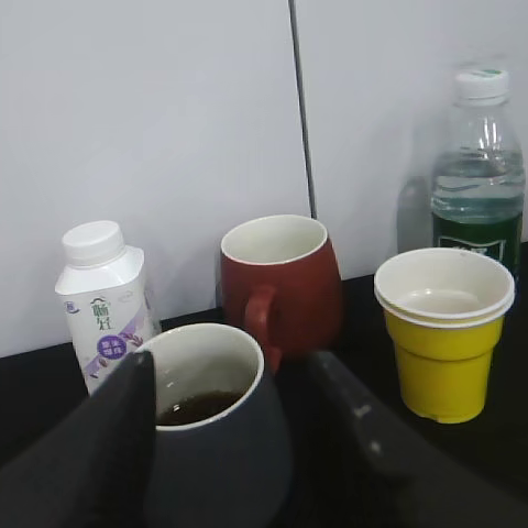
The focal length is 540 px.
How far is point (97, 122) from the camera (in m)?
0.394
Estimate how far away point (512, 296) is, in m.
0.277
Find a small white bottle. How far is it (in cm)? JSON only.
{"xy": [105, 303], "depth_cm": 35.1}
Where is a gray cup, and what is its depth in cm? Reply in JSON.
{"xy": [219, 468], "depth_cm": 24.4}
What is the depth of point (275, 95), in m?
0.399
